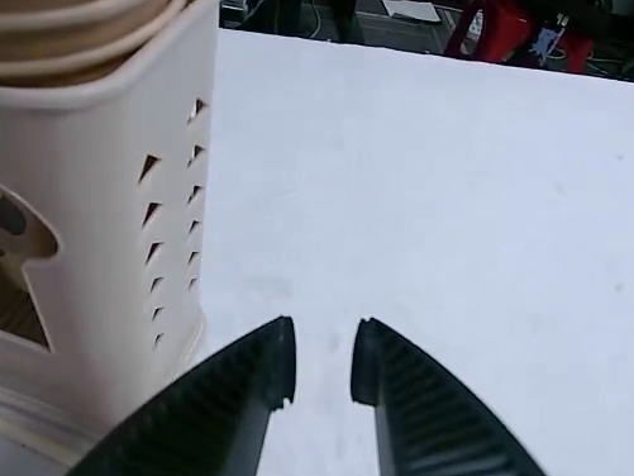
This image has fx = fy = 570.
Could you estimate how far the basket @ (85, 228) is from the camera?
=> ~5.3 inches
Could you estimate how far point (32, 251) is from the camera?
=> ~5.9 inches
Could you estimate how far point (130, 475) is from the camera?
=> ~3.4 inches
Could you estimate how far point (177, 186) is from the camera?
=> ~6.4 inches
